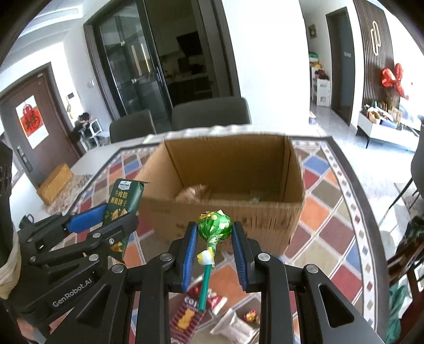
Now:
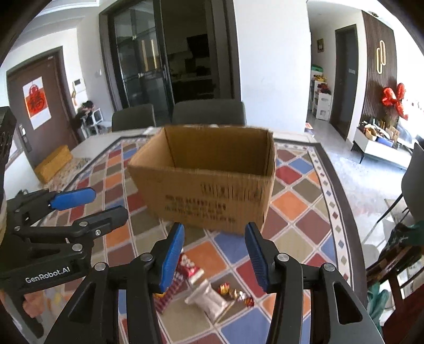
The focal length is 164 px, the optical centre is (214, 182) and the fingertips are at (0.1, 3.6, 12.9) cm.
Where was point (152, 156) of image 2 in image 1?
[156, 175]
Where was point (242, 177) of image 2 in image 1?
[268, 207]
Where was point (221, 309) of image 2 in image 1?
[249, 338]
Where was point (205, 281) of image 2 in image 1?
[229, 310]
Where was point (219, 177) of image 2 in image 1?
[241, 208]
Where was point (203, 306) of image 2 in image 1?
[230, 336]
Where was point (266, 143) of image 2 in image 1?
[284, 150]
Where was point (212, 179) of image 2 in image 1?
[231, 210]
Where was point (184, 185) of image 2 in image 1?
[197, 215]
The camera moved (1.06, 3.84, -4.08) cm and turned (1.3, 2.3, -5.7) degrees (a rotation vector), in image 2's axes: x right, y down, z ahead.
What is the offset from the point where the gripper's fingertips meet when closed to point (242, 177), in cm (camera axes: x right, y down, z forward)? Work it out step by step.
In image 1: (268, 207)
Lens distortion: small
Without the rotation = (268, 207) rotated by (-1.3, -2.3, 5.7) degrees = (258, 215)
Parallax in y = 215 − 177 = 38 px
Pixels from centre = 215 − 182 = 33 px
Depth = (focal length × move down − pixels from centre × move ahead) / parallax = (164 × 3.84 − 33 × (-4.08)) / 38 = (629.76 − (-134.64)) / 38 = 764.4 / 38 = 20.1 cm
Right of the camera = (x − centre x) × depth / focal length = (242 − 214) × 20.1 / 164 = 3.4 cm
Down from the camera = (y − centre y) × depth / focal length = (177 − 182) × 20.1 / 164 = -0.6 cm
Offset = (right, down, depth) − fingertips = (3.4, -0.6, 20.1) − (0.1, 3.6, 12.9) = (3.3, -4.2, 7.2) cm
Between the fingers? no
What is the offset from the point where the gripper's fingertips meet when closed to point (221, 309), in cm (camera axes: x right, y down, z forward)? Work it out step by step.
In image 1: (249, 338)
Lens distortion: too large to triangulate
Estimated depth ≈ 17.4 cm
Right of the camera ≈ 1.0 cm
Down from the camera ≈ 17.5 cm
Offset = (right, down, depth) − fingertips = (1.0, 17.5, 17.4) − (0.1, 3.6, 12.9) = (0.9, 13.9, 4.5) cm
Between the fingers? no
